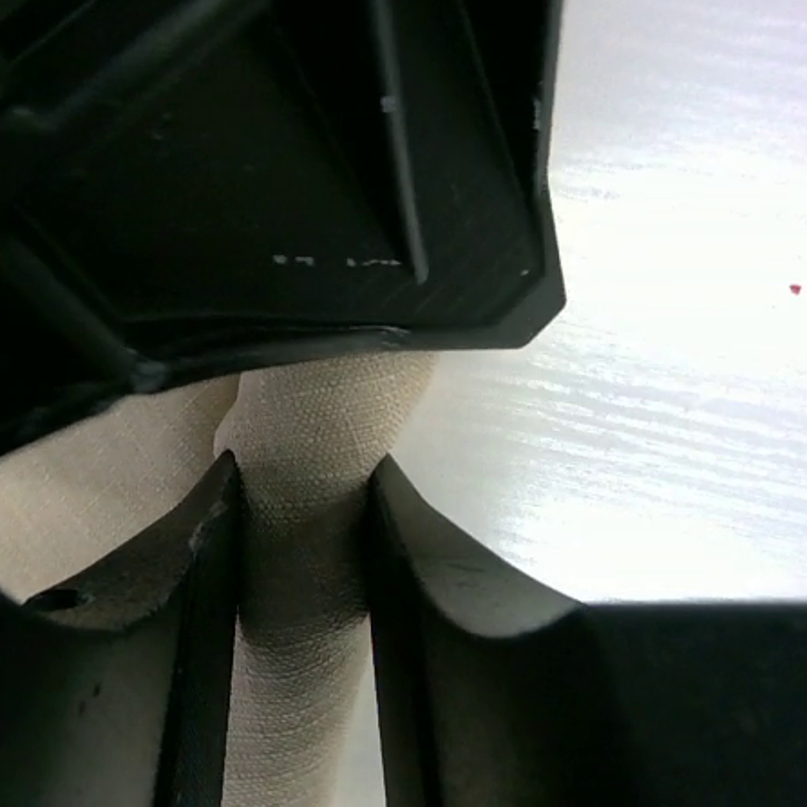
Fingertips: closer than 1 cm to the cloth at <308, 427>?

no

